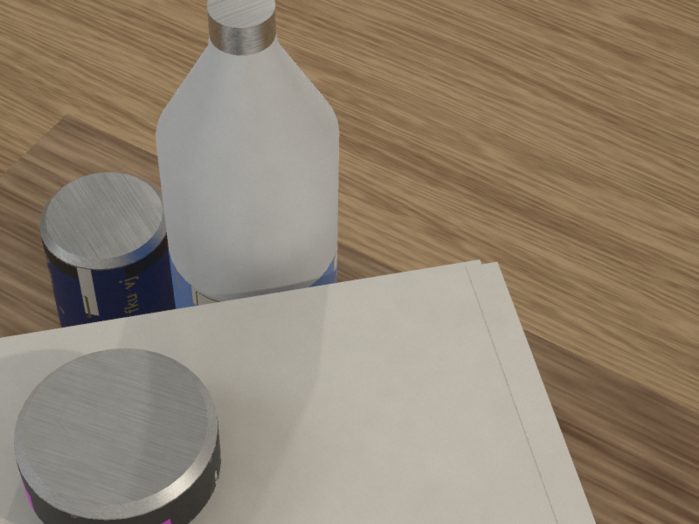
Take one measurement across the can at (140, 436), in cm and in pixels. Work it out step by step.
Physical size ≈ 8.5 cm
Endpoints: (14, 436), (218, 436)
Size in the image = 218 - 14 = 204 px
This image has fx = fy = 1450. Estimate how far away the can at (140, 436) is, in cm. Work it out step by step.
Distance = focal length · physical size / size in the image = 1450 · 8.5 / 204 = 60.4 cm
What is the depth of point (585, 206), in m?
1.806
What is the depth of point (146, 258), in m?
0.814
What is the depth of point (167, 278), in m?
0.847
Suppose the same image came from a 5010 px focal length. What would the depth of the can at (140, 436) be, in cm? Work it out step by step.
Distance = focal length · physical size / size in the image = 5010 · 8.5 / 204 = 208.8 cm
